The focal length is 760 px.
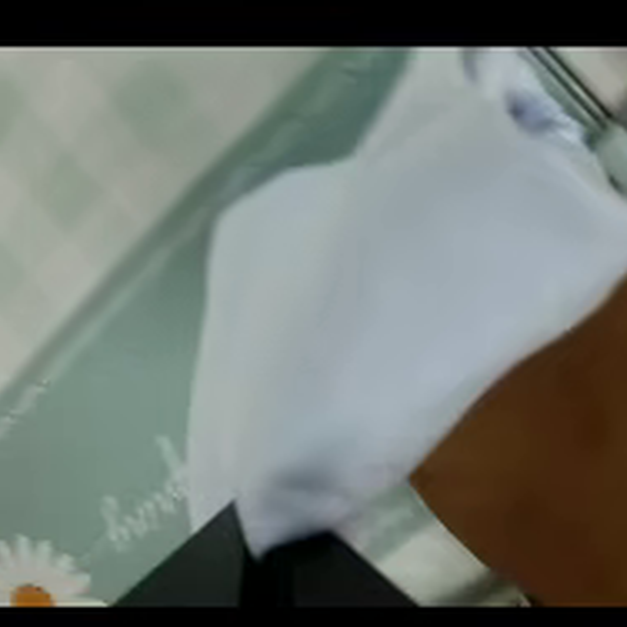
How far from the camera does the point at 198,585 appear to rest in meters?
0.133

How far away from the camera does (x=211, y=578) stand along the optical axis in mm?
137

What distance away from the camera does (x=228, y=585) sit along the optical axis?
138mm

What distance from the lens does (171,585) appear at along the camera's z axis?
13.3cm

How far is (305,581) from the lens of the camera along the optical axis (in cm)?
14.3

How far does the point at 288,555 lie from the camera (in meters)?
0.156
